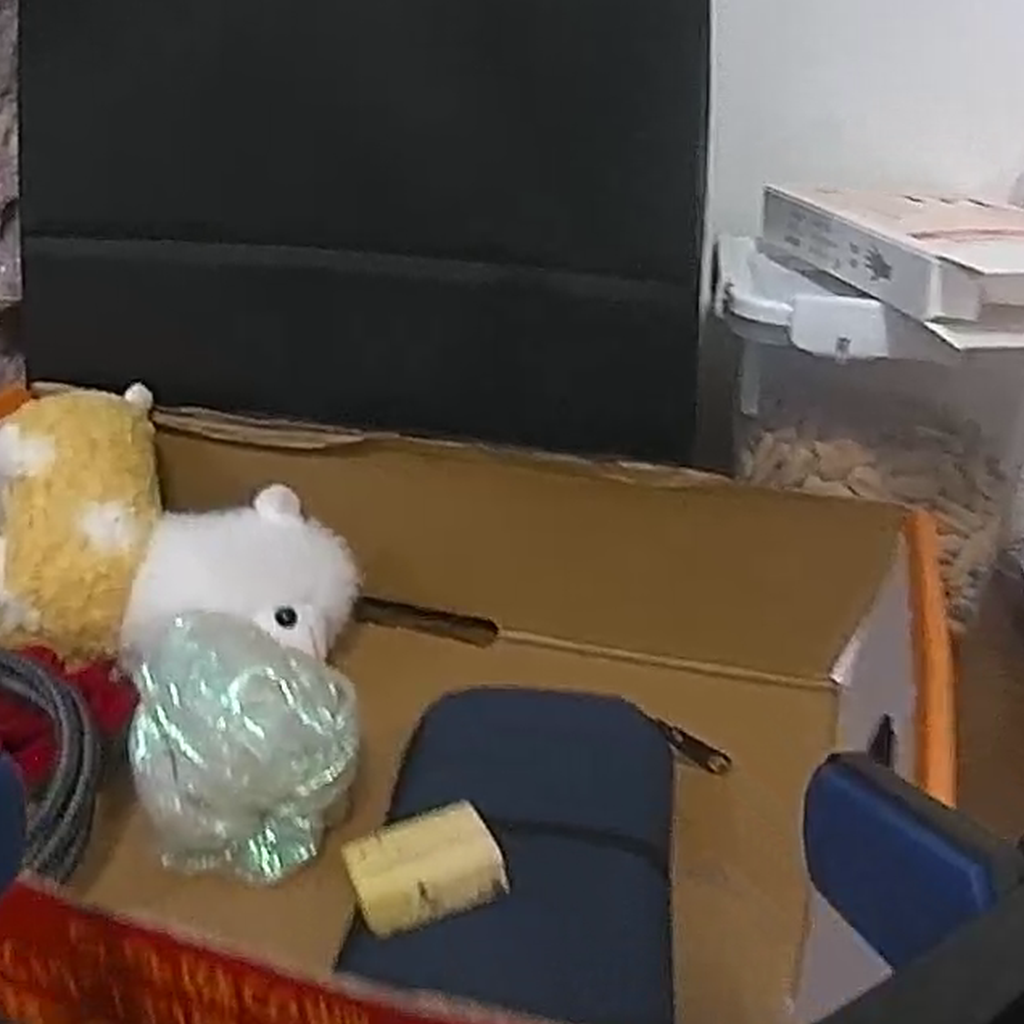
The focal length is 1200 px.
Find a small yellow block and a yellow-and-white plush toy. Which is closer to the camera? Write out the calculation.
Small yellow block: pixel (424, 865), depth ≈ 24.3 cm
Yellow-and-white plush toy: pixel (160, 541), depth ≈ 36.2 cm
Compare the depths: 24.3 < 36.2
Answer: small yellow block
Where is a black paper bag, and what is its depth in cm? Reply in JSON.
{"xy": [369, 44], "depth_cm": 37.0}
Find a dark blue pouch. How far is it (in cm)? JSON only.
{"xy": [543, 815], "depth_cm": 27.3}
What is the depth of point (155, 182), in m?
0.41
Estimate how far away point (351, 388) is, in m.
0.41
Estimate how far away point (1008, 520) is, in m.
0.39
